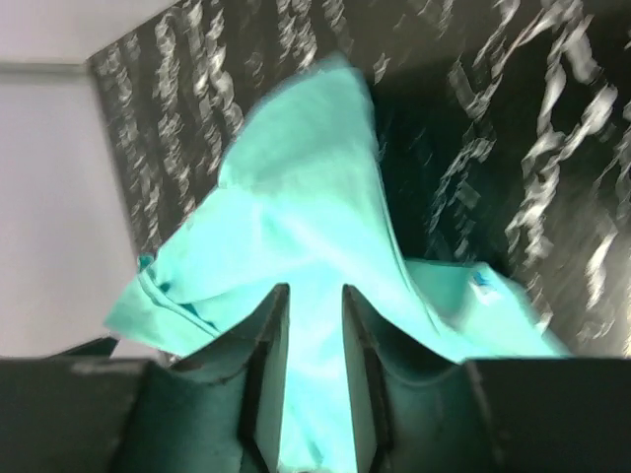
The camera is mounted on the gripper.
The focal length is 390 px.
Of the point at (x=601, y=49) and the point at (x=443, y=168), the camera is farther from the point at (x=443, y=168).
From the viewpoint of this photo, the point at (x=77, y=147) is seventy-two centimetres away.
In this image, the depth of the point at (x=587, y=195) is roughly twenty-five centimetres.
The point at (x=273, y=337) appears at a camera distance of nine centimetres.
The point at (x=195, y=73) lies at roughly forty-eight centimetres from the camera.
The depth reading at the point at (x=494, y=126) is twenty-eight centimetres.
